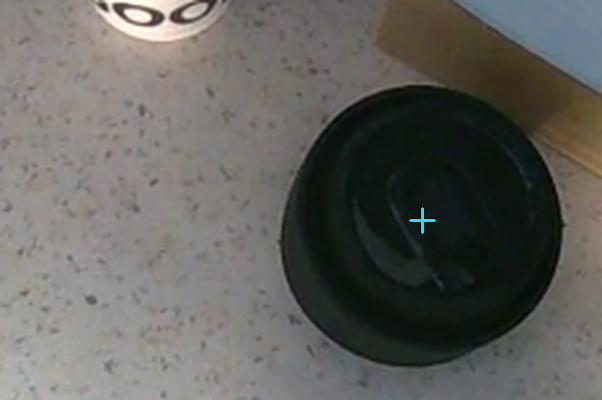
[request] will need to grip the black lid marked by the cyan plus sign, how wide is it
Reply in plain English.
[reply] Probably around 3.7 inches.
